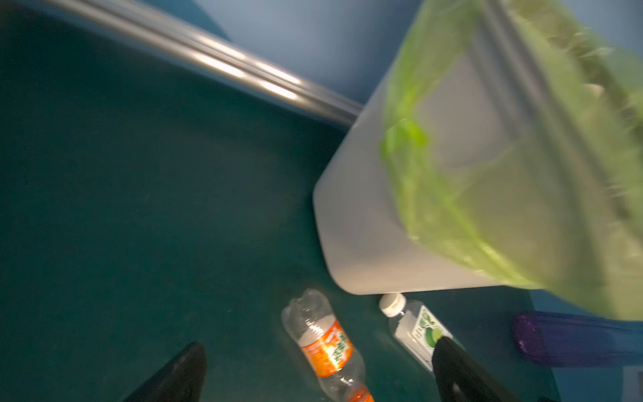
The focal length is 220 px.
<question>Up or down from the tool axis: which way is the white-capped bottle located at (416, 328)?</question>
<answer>Down</answer>
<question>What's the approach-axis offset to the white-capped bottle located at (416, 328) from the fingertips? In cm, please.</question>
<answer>17.0 centimetres</answer>
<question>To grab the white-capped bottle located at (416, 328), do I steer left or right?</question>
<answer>Right</answer>
